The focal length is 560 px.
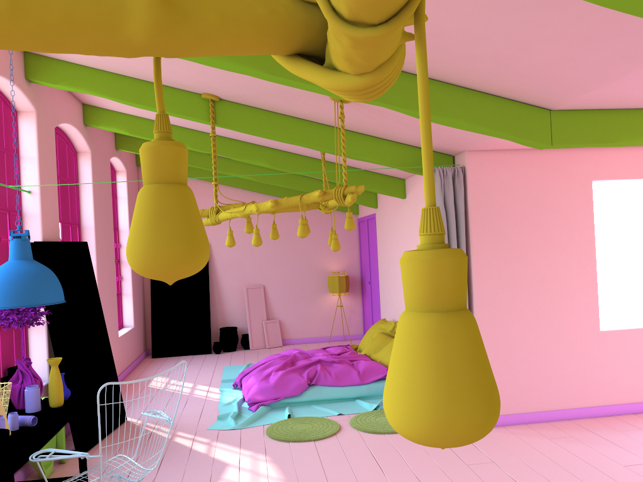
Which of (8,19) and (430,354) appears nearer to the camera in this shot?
(430,354)

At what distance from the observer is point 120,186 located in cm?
1024

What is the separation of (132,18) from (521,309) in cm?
590

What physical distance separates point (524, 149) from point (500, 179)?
0.42 meters

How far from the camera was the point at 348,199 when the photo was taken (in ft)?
16.0

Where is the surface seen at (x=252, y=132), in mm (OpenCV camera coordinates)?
(-733, -1223, 5933)

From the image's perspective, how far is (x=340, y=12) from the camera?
48 centimetres

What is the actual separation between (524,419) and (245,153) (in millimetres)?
4941

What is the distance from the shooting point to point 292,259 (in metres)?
11.7

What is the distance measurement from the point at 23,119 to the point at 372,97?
6197mm

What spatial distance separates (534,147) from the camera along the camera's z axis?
4.31 meters

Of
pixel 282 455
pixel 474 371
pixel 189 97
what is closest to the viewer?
pixel 474 371

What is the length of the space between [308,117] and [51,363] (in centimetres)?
338

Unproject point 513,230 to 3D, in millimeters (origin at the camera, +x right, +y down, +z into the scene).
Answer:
(2054, -179, 5942)

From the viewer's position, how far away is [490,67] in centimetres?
368

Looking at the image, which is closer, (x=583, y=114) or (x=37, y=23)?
(x=37, y=23)

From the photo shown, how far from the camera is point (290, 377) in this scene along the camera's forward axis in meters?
7.13

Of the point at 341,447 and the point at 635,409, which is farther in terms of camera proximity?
the point at 635,409

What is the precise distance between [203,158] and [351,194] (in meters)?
5.43

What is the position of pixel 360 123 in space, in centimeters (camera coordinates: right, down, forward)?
(40, -127, 571)

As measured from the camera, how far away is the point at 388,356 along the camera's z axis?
25.0ft

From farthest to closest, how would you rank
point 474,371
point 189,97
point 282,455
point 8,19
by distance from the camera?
point 189,97 → point 282,455 → point 8,19 → point 474,371

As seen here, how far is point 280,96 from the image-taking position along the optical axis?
5336 mm
